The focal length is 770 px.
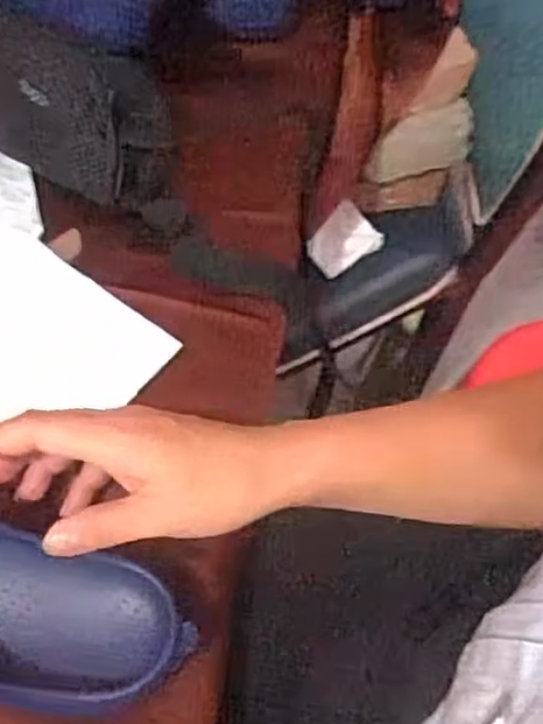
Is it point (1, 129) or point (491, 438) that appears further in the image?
point (1, 129)

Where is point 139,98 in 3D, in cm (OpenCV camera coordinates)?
(-9.2, -17.5, 53.0)

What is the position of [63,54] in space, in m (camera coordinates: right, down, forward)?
(-0.138, -0.199, 0.511)

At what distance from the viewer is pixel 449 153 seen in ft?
2.381

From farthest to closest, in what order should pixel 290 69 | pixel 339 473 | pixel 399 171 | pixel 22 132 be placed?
pixel 399 171 > pixel 290 69 > pixel 22 132 > pixel 339 473

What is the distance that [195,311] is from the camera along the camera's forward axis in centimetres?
49.3

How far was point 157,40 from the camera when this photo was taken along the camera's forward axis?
1.798 feet

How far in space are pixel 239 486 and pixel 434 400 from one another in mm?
122

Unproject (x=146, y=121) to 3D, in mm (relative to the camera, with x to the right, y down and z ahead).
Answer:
(-86, -159, 527)

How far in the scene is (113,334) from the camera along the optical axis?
485 millimetres

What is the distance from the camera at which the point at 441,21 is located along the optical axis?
69.4 cm

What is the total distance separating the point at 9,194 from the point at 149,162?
0.339ft

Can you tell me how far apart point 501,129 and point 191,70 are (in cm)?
32.7

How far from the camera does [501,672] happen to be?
279mm

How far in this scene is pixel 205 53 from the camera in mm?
576

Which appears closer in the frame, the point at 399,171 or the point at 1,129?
the point at 1,129

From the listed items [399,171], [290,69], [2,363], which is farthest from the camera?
[399,171]

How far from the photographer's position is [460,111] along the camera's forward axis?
2.314ft

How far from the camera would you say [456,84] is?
2.258ft

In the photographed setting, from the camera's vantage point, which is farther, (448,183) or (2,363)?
(448,183)

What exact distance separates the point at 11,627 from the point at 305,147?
421 millimetres

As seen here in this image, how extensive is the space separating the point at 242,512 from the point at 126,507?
56 mm

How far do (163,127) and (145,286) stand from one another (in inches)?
4.47
